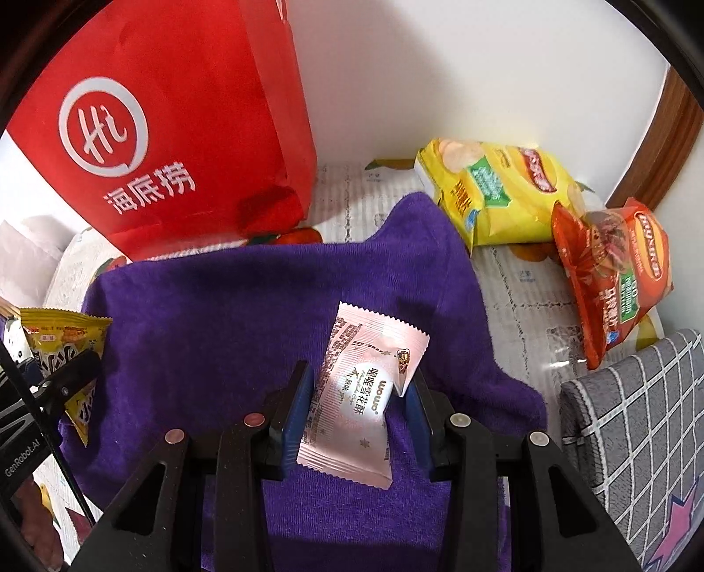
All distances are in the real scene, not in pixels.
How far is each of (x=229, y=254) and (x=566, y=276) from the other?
27.9cm

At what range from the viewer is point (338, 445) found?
0.345ft

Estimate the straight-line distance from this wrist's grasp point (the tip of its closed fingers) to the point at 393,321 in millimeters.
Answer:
33

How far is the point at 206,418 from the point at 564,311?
0.282 meters

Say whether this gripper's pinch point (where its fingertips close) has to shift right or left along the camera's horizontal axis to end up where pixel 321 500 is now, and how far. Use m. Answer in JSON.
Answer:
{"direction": "left", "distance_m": 0.021}

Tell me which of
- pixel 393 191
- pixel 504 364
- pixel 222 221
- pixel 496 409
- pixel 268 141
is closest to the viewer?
pixel 496 409

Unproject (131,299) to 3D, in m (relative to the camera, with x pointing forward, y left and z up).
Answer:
(0.181, 0.203, 0.000)

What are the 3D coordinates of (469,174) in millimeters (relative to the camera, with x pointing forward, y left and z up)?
(173, -83, 93)

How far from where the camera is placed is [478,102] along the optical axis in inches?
7.91

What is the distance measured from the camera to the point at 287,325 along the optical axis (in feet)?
0.574

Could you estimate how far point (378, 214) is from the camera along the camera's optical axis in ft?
0.762

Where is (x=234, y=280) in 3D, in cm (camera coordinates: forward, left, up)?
(17.6, 8.6, 1.4)

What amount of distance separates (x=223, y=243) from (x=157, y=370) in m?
0.125

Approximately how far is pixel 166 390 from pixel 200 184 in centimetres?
15.1

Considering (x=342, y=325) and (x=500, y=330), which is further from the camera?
(x=500, y=330)

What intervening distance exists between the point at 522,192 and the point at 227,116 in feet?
0.702

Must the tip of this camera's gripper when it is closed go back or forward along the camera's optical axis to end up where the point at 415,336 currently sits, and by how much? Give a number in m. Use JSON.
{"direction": "back", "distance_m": 0.018}

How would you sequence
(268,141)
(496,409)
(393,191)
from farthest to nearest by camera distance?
(393,191), (268,141), (496,409)

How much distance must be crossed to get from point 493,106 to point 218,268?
30.2 cm

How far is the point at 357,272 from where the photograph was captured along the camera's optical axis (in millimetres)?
170

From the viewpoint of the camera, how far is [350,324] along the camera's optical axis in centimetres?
12.7

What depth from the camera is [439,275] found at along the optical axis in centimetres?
15.4

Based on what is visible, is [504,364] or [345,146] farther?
[345,146]

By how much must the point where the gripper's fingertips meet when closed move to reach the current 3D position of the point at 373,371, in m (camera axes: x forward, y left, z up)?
(-0.025, -0.005, 0.008)

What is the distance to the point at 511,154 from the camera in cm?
18.4

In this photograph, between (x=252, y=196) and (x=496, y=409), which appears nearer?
(x=496, y=409)

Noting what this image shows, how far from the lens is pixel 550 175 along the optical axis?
0.185 meters
